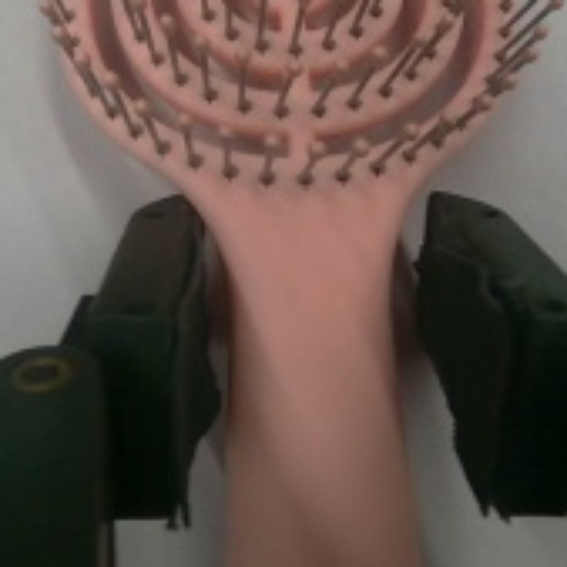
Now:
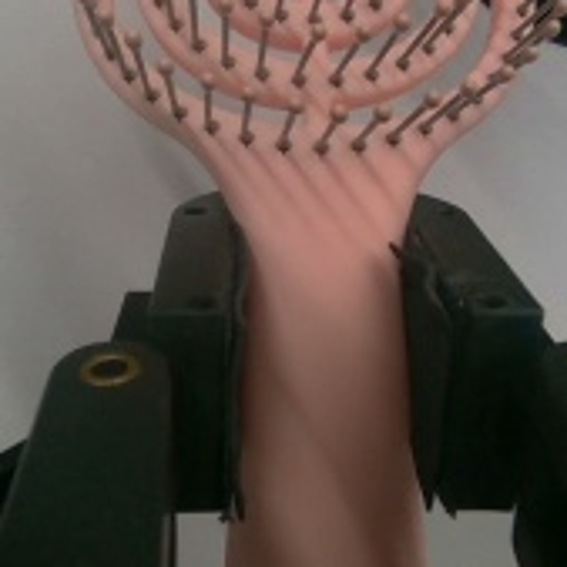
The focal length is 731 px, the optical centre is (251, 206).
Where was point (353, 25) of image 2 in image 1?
moved
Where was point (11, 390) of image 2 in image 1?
[120, 164]
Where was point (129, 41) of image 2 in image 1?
moved
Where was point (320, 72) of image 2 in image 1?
moved
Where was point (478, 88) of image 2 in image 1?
moved
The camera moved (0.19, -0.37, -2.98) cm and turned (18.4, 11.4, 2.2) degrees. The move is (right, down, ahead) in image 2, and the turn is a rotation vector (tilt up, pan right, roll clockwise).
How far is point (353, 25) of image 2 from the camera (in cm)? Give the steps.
Same point in image 1: it moved, so can't triangulate
Depth: about 9.1 cm
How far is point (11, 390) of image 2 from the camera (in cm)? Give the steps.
Same point in image 1: (120, 164)
Lens distortion: small
Without the rotation = (120, 164) rotated by (-18.4, -11.4, -2.2) degrees = (-44, 418)
Parallax in x = -44 - 11 = -55 px
Pixels from centre = -44 - 251 = -295 px
Depth = (focal length * move right - pixels from centre * move ahead) / parallax = (731 * 0.19 - (-295) * (-2.98)) / (-55) = (138.89 - 879.1) / (-55) = -740.21 / (-55) = 13.5 cm
